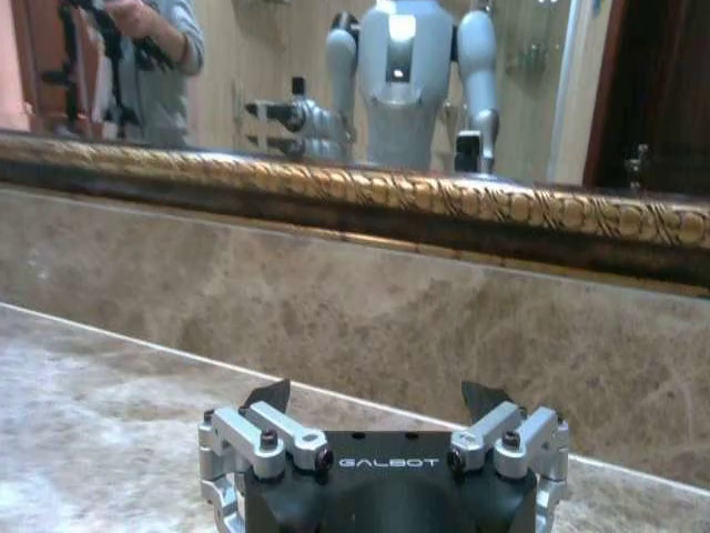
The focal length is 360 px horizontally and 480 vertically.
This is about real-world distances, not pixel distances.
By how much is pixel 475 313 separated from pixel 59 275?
50.9 centimetres

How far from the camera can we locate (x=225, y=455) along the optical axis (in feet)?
0.524

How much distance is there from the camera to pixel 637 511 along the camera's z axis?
281 millimetres

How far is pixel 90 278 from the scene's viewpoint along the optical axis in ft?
1.465

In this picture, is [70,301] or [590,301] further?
[70,301]

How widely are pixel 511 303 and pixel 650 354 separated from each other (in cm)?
11.1

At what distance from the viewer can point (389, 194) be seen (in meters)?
0.317

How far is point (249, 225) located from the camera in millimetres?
378

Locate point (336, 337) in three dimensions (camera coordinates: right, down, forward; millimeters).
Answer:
(-23, 47, 369)

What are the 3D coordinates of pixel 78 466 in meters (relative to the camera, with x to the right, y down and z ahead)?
(-0.222, 0.112, 0.282)

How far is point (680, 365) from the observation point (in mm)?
290

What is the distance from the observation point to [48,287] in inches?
18.44

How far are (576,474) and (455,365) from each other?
12.0cm

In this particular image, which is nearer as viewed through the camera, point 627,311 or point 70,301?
point 627,311

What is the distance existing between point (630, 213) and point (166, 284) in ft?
1.487

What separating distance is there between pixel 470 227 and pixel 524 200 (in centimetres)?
4.5

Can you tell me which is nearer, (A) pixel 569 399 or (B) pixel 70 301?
(A) pixel 569 399

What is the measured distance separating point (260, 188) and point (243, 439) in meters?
0.244

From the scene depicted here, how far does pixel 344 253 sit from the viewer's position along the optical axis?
1.152 ft

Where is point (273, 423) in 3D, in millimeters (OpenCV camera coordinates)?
(-36, 46, 150)

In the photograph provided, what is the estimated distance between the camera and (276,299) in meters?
0.380
